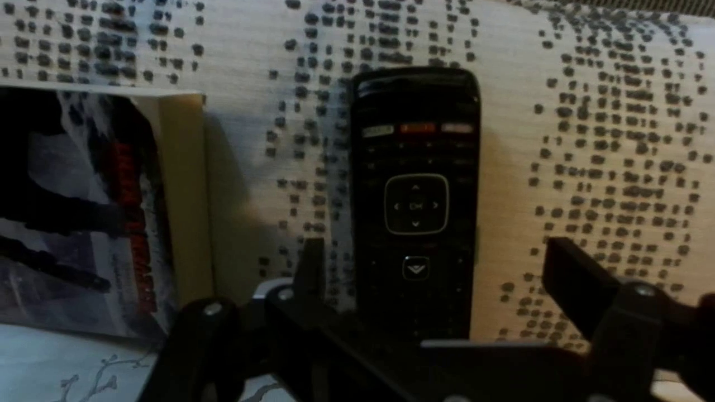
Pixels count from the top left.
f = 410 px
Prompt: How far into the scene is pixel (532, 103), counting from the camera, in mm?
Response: 188 millimetres

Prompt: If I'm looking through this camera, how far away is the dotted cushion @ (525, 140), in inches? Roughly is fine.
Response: 7 inches

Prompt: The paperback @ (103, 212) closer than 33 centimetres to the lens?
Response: yes

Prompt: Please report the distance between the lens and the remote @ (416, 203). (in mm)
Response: 169 millimetres

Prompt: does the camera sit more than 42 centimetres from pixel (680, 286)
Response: no

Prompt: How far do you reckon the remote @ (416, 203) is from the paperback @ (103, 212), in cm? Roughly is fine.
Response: 12 centimetres

